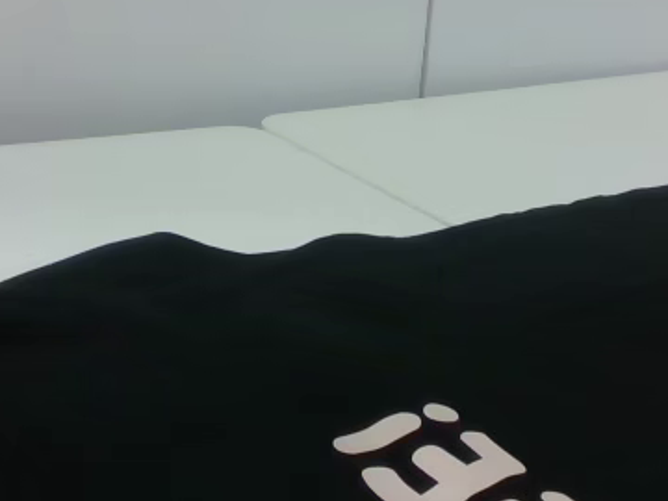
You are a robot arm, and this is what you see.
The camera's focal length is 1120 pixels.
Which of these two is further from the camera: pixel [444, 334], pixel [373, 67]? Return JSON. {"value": "pixel [373, 67]"}
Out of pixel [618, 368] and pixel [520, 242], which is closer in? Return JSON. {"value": "pixel [618, 368]"}
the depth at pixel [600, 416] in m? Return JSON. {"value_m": 0.455}
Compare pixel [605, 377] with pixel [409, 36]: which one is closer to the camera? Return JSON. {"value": "pixel [605, 377]"}
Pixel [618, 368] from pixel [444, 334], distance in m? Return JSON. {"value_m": 0.077}
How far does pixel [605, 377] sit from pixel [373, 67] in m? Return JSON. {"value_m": 0.519}
